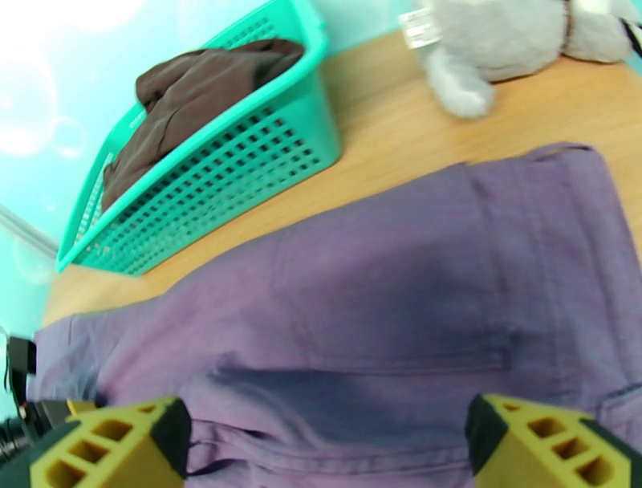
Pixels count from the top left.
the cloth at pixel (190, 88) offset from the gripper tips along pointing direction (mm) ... 204
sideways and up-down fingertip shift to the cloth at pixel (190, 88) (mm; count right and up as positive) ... (-112, +97)
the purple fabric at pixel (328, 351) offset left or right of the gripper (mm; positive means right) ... -3
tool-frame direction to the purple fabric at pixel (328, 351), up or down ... down
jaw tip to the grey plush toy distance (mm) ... 234
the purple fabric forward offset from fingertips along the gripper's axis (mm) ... 78
